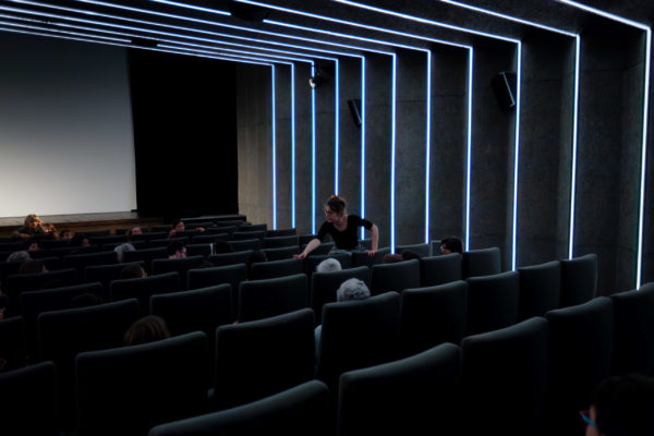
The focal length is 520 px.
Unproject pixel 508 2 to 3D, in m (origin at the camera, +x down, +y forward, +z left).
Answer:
(-2.39, 5.75, -2.02)

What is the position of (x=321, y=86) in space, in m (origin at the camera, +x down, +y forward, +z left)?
(-2.79, 11.00, 0.13)

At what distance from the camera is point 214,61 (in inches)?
591

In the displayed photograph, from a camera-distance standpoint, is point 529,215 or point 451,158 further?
point 451,158

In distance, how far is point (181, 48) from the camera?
928 centimetres

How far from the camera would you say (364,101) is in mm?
9898

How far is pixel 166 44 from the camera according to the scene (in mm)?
9117

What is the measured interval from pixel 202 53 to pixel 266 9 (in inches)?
140

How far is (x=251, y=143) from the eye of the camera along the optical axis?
1377 centimetres

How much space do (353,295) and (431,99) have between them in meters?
6.16

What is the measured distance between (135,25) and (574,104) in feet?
20.3

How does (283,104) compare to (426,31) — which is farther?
(283,104)

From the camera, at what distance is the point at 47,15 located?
7148 millimetres

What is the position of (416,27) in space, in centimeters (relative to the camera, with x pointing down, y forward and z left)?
(-265, 722, -125)

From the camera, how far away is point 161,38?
8.45 m

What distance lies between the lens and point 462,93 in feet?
27.2

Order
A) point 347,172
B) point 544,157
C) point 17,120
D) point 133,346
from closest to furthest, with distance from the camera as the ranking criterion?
point 133,346
point 544,157
point 347,172
point 17,120

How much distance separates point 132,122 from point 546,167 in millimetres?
11413

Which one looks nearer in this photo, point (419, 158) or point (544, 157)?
point (544, 157)

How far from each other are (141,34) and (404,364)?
26.1 feet

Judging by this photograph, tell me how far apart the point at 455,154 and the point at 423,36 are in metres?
2.02

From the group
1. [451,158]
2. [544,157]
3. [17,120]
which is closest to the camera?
[544,157]

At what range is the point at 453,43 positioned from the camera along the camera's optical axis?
25.0ft
